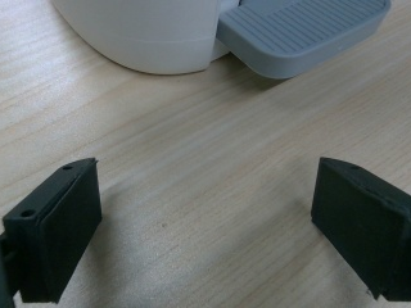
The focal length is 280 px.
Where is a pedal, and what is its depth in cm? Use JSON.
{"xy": [305, 32], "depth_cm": 11.0}
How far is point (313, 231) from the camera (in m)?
0.10
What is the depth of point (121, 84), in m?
0.14
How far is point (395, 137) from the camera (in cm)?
12.6
